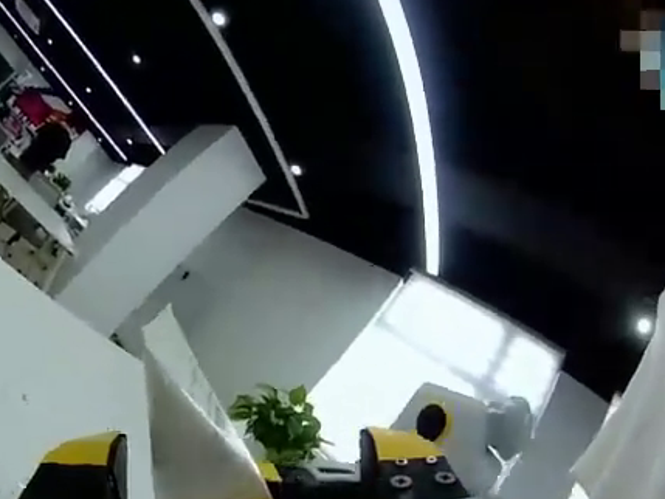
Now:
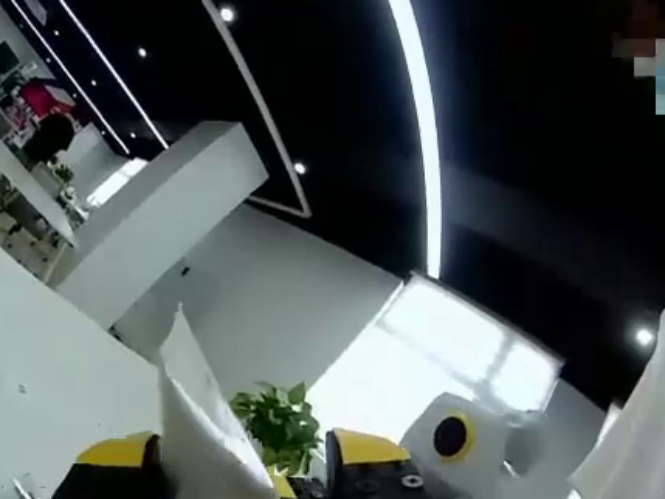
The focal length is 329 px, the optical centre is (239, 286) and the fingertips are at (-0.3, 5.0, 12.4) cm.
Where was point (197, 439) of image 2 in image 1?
[179, 419]
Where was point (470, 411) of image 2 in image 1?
[450, 398]
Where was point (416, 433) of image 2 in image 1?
[402, 422]
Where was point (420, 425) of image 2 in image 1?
[406, 414]
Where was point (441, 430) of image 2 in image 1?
[422, 417]
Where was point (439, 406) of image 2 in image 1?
[422, 395]
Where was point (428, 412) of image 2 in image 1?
[412, 402]
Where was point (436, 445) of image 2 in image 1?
[419, 432]
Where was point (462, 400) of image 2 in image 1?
[446, 394]
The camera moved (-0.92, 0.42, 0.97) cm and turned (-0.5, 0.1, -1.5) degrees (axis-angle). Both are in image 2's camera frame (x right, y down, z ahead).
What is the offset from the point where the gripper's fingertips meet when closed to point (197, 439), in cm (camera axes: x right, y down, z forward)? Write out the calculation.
Same point in image 1: (179, 419)
Lens distortion: too large to triangulate
Depth by eye ≈ 8.4 cm
Right of the camera ≈ -1.2 cm
Down from the camera ≈ 4.3 cm
Offset = (right, down, depth) - fingertips = (-1.2, 4.3, 8.4) - (-0.3, 5.0, 12.4) = (-0.9, -0.7, -4.0) cm
If I closed now, would that point be between the fingertips? maybe
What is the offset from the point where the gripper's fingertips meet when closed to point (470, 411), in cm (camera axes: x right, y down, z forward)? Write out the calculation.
Same point in image 1: (450, 398)
Lens distortion: too large to triangulate
Depth by eye ≈ 13.4 cm
Right of the camera ≈ 12.3 cm
Down from the camera ≈ 6.7 cm
Offset = (right, down, depth) - fingertips = (12.3, 6.7, 13.4) - (-0.3, 5.0, 12.4) = (12.6, 1.7, 1.0) cm
If I closed now, would that point be between the fingertips? no
